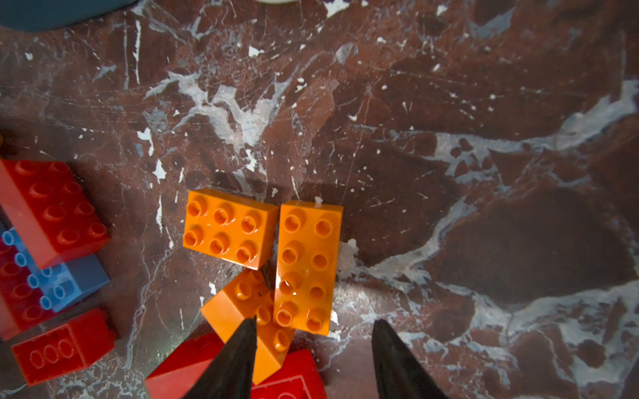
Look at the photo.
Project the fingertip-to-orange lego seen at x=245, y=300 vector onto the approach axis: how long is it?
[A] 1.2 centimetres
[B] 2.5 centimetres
[B]
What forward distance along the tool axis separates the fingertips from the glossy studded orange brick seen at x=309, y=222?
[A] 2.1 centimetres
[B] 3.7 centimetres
[B]
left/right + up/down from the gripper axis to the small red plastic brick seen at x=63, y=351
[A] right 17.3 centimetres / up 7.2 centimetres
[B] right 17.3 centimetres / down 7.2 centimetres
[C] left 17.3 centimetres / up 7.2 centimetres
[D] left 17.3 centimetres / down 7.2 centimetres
[D]
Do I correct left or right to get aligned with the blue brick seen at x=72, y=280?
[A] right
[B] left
[B]
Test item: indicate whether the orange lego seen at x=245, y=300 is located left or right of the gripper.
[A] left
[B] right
[A]
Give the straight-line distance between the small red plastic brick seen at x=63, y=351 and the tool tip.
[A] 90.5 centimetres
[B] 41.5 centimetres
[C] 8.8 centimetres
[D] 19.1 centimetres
[D]
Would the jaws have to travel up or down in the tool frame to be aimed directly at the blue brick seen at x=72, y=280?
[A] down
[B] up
[A]
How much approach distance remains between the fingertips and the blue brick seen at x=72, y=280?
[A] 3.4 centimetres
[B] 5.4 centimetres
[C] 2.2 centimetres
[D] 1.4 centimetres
[B]
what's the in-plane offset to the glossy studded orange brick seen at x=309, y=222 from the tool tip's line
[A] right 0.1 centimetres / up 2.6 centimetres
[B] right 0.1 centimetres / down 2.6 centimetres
[A]
